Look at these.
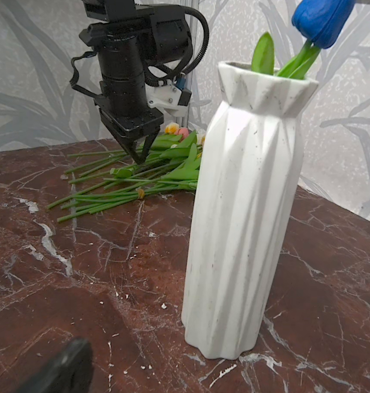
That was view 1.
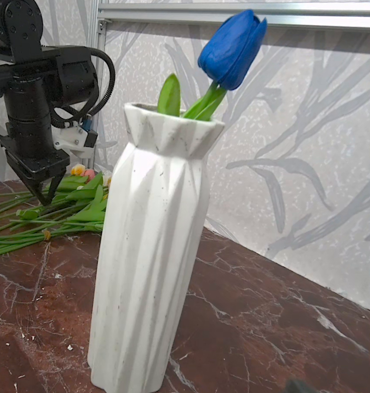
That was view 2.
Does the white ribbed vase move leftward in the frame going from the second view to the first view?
no
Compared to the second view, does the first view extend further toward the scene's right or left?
left
